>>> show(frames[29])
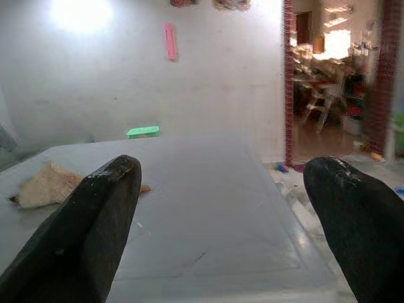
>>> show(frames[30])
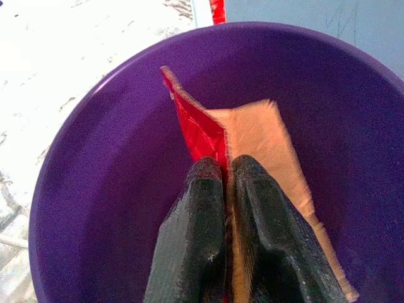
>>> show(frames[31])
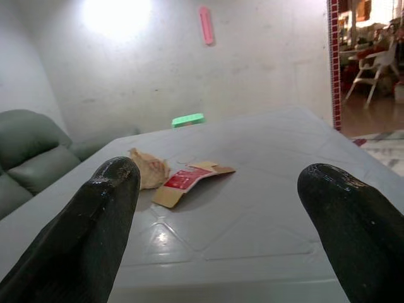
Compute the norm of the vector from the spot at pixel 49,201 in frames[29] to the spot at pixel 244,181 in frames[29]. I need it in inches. approximately 14.9 in
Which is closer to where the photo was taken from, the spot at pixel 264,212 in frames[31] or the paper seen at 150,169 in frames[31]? the spot at pixel 264,212 in frames[31]
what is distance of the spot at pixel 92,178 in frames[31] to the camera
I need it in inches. approximately 3.3 in
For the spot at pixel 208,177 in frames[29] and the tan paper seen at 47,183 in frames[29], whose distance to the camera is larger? the spot at pixel 208,177 in frames[29]
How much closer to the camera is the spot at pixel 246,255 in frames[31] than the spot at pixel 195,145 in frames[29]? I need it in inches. 21.8 in
